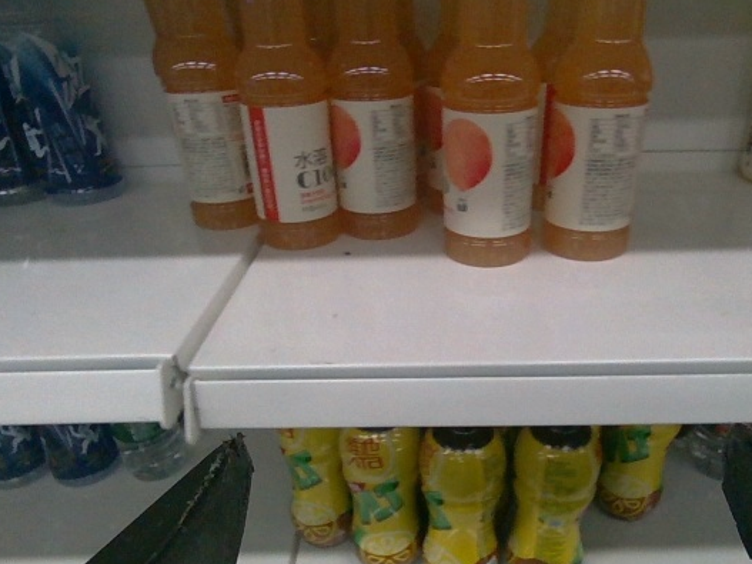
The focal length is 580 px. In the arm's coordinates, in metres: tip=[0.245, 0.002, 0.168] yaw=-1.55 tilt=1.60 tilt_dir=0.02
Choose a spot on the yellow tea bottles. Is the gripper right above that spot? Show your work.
Yellow tea bottles: at (463, 514)
Going straight down, the gripper lands: below the image
Offset right in the image ≈ 0.013 m
Offset up in the image ≈ 0.243 m
Image right, in the arm's axes = (cos(yaw), sin(yaw)) = (cos(-1.55), sin(-1.55)) = (0.021, -1.000)
Image up, in the arm's axes = (-sin(yaw), cos(yaw)) = (1.000, 0.021)
Move = offset right · image right + offset up · image up = 0.013 · (0.021, -1.000) + 0.243 · (1.000, 0.021) = (0.243, -0.008) m
New position = tip + move = (0.245, 0.002) + (0.243, -0.008) = (0.488, -0.006) m
Distance to move = √(0.243² + (-0.008)²) = 0.243 m
Lined up (within 0.02 m)? 0.243 ≥ 0.02, so no
